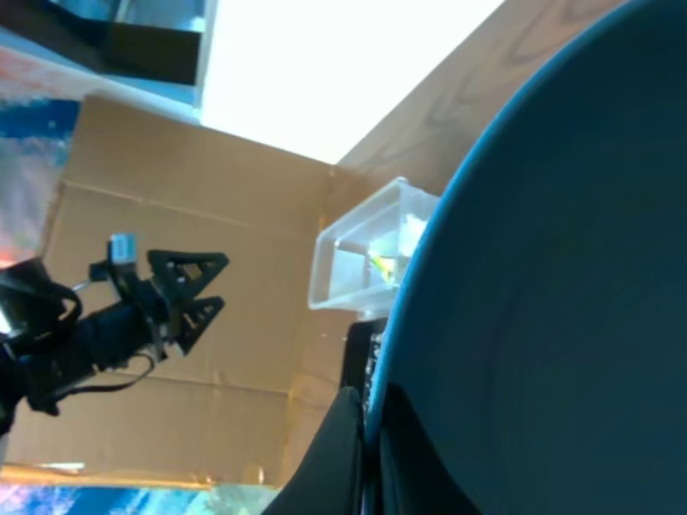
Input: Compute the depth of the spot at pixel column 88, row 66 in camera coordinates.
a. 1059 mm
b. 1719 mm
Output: a
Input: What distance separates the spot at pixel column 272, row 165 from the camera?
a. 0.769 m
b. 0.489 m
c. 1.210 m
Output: c
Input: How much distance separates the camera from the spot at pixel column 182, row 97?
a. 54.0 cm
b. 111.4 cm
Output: b
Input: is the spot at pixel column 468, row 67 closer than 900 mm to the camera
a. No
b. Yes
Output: b
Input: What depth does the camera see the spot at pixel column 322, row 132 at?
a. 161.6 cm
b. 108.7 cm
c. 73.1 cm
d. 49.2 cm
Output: b
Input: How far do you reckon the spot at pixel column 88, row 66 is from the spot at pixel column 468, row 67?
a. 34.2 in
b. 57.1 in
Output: a
